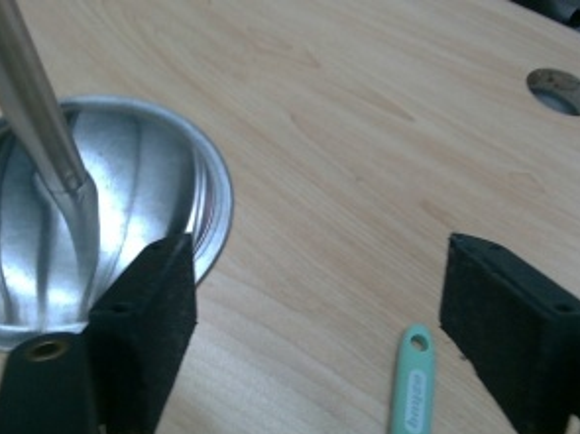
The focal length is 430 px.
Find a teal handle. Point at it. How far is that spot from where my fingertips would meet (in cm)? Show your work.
Where the fingertips would meet: pixel (318, 260), depth ≈ 11.2 cm
Teal handle: pixel (415, 352), depth ≈ 17.6 cm
Ahead = object depth − fingertip depth = 17.6 − 11.2 = 6.4 cm
Right of the fingertips ≈ 4.5 cm
Down from the fingertips ≈ 4.2 cm
Distance = √(ahead² + right² + down²) = √(6.4² + 4.5² + 4.2²) = 8.9 cm
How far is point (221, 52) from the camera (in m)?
0.279
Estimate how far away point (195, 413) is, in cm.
16.0
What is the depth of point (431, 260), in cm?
20.6
